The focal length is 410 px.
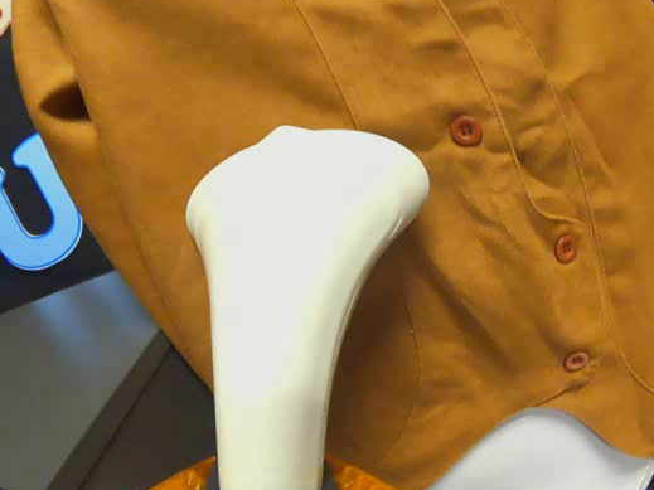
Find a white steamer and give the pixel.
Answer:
(299, 200)

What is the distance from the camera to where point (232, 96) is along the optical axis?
0.197 m

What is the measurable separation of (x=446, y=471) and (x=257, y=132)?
276 millimetres

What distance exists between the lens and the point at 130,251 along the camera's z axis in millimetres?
226

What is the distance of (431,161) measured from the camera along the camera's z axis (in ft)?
0.643

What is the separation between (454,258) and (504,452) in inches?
6.36

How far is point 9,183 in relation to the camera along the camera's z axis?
72.6cm

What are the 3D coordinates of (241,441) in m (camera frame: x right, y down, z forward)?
(-0.024, 0.067, 0.107)

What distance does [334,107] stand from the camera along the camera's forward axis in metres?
0.195

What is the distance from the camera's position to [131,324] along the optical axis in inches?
10.33

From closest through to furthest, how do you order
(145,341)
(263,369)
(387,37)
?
(263,369)
(387,37)
(145,341)

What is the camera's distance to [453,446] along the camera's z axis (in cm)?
23.8

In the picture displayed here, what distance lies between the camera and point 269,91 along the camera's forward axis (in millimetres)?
195

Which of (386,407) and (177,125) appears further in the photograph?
(386,407)

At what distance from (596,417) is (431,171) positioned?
21.7 centimetres

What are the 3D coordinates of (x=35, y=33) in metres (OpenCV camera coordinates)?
(-0.184, -0.175, 0.191)

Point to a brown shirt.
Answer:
(237,24)

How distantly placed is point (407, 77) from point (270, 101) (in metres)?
0.069

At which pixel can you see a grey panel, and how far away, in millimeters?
[23,402], 194 millimeters

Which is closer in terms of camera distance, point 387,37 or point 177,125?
point 387,37
